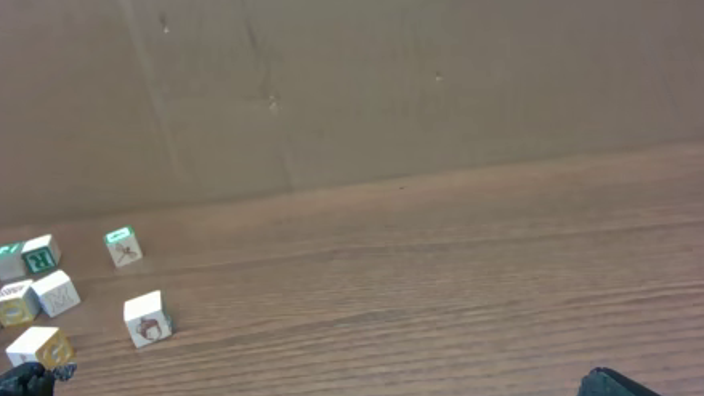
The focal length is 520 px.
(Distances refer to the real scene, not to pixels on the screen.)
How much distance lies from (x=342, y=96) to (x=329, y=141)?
0.189 feet

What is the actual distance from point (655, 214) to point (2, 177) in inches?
31.16

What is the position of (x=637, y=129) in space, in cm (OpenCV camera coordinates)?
(31.1, -7.5, 58.0)

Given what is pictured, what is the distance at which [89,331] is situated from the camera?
1.483 ft

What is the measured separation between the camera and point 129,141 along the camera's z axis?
0.650m

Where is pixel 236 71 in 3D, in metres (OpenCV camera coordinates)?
(-0.133, -0.145, 0.594)

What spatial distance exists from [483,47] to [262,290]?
340 millimetres

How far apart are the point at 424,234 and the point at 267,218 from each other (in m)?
0.191

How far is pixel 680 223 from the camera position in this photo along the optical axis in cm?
44.2

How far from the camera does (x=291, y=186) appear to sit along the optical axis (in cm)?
65.5

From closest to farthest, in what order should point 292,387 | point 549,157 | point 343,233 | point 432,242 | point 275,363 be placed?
point 292,387
point 275,363
point 432,242
point 343,233
point 549,157

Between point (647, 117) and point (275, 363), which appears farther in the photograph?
point (647, 117)

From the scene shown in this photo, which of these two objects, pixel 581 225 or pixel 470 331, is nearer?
pixel 470 331

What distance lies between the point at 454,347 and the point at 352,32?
0.354 m

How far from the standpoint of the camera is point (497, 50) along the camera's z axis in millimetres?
557

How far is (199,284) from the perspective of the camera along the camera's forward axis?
49.0 centimetres

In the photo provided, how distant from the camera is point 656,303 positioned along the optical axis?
0.360 m

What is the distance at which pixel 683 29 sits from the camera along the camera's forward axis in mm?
531

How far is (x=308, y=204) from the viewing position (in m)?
0.608

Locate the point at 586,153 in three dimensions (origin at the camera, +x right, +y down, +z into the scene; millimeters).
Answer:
(263, -50, 597)

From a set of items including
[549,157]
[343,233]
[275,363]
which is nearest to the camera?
[275,363]

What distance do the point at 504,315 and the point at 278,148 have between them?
1.165ft

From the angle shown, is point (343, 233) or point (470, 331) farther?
point (343, 233)
